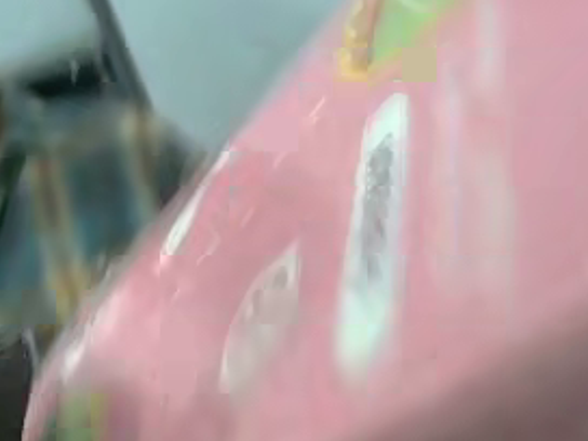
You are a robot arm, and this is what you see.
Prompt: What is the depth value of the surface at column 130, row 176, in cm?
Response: 77.8 cm

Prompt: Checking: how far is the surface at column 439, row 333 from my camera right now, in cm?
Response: 5.7 cm

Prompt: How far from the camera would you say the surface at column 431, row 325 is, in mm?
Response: 59 mm

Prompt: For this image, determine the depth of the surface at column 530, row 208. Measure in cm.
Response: 5.8 cm

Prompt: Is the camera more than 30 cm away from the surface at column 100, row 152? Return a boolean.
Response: true

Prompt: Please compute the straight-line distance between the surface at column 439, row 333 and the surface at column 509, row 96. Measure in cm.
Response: 2.2 cm

